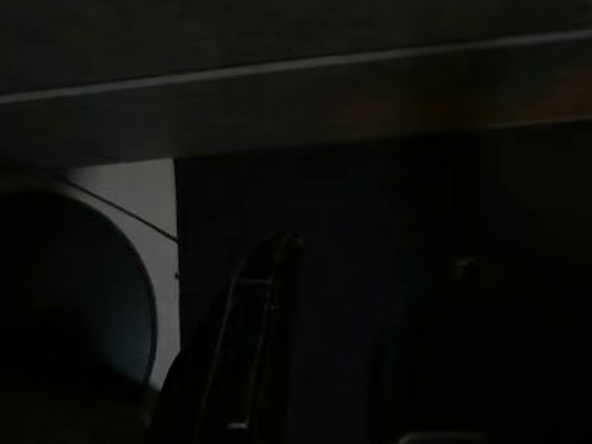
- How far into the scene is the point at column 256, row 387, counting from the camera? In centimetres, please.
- Depth: 7.2 centimetres.
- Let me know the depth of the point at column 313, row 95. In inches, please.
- Roughly 16.4 inches from the viewpoint.
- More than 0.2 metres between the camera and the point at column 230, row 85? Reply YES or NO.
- YES
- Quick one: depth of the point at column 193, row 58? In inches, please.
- It's roughly 12.7 inches from the lens.
